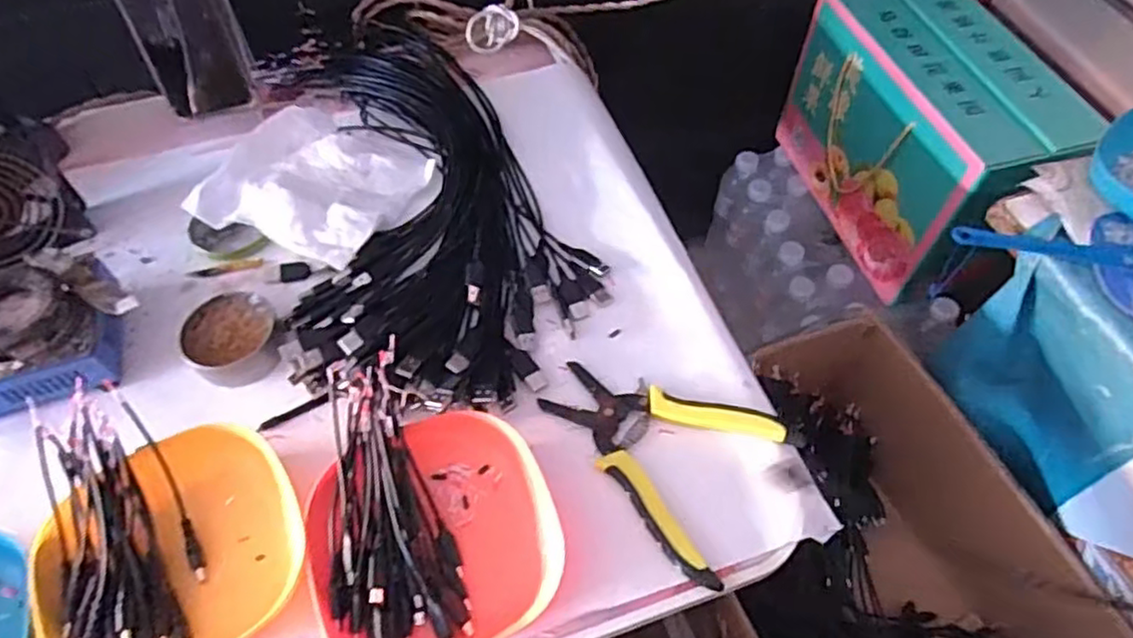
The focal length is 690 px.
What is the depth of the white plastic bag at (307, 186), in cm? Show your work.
Opposite edges: (182, 208), (433, 160)
Actual size across the view ≈ 21.3 cm
Apparent size = sqrt((433 - 182)^2 + (208 - 160)^2) = 256 px
Distance from the camera = focal length * actual size / apparent size = 690 * 21.3 / 256 = 57.4 cm
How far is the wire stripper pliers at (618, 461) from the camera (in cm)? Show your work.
Opposite edges: (567, 363), (720, 590)
Actual size across the view ≈ 17.9 cm
Apparent size = sqrt((720 - 567)^2 + (590 - 363)^2) = 274 px
Distance from the camera = focal length * actual size / apparent size = 690 * 17.9 / 274 = 45.1 cm
